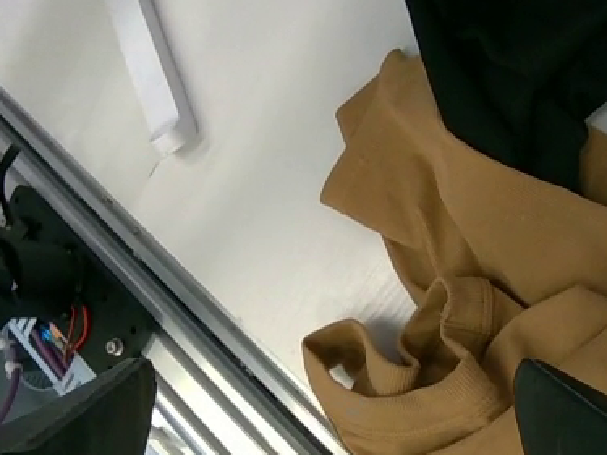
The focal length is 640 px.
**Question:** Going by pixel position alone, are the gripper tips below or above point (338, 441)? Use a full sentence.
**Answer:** The gripper tips appear above point (338, 441) in the image.

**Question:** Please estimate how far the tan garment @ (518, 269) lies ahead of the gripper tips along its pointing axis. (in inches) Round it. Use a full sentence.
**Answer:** For the fingertips to be even with the tan garment @ (518, 269), the arm must advance 5 inches.

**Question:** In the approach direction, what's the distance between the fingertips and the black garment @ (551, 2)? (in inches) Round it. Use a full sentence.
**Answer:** Counting only the direction the gripper points, the black garment @ (551, 2) is ahead of the jaw tips by 9 inches.

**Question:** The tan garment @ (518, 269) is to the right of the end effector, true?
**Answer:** Yes.

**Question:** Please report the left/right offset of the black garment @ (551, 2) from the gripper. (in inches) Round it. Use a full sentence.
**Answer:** I need to move sideways to line up with the black garment @ (551, 2), and the move is 4 inches to the right.

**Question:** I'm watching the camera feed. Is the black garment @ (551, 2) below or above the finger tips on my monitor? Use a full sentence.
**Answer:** The black garment @ (551, 2) appears above the finger tips in the picture.

